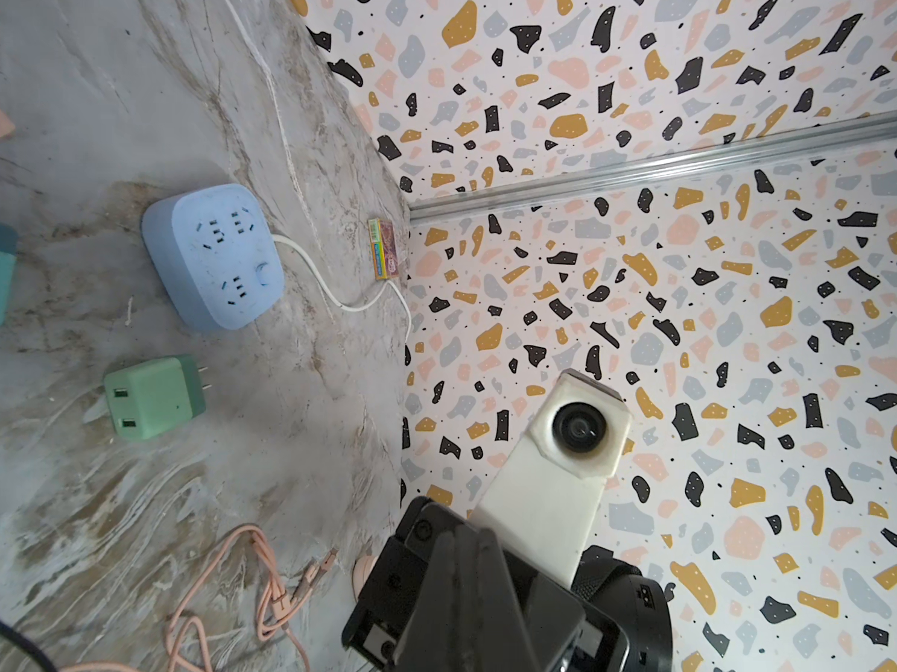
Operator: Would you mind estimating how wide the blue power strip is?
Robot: 9.4 cm
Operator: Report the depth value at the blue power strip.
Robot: 29.3 cm.
